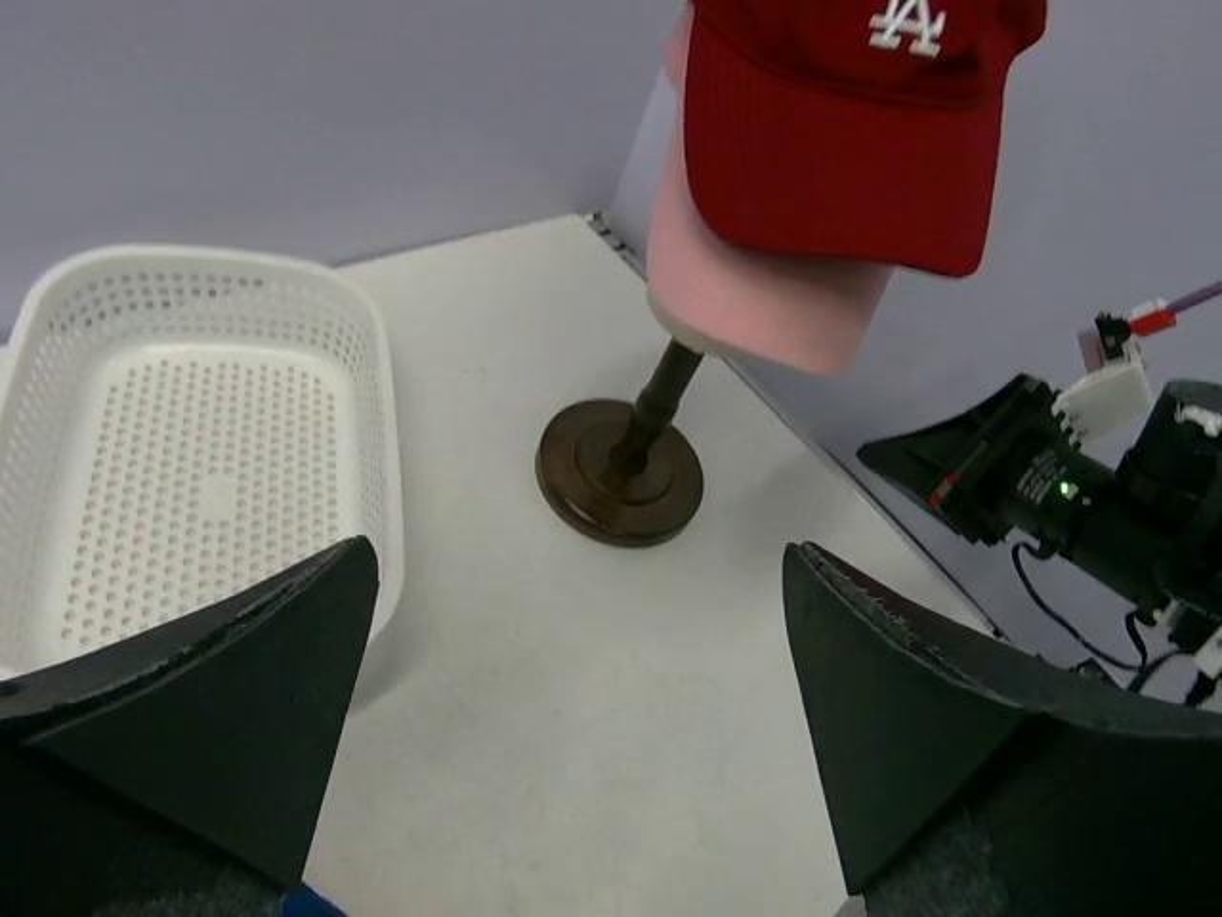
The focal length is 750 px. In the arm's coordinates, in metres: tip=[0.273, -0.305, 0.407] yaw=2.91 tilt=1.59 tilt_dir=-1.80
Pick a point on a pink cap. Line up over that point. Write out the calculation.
Pink cap: pixel (791, 310)
Spot straight below the gripper: (387, 906)
Gap right in the picture ≈ 0.120 m
Gap up in the picture ≈ 0.210 m
Picture right, in the arm's axes = (cos(yaw), sin(yaw)) = (cos(2.91), sin(2.91)) = (-0.973, 0.230)
Picture up, in the arm's axes = (-sin(yaw), cos(yaw)) = (-0.230, -0.973)
Move = gap right × picture right + gap up × picture up = 0.120 × (-0.973, 0.230) + 0.210 × (-0.230, -0.973) = (-0.165, -0.177) m
Target = tip + move = (0.273, -0.305) + (-0.165, -0.177) = (0.108, -0.482) m
Distance to move = √((-0.165)² + (-0.177)²) = 0.242 m
Lined up to begin with (within 0.02 m)? 0.242 ≥ 0.02, so no
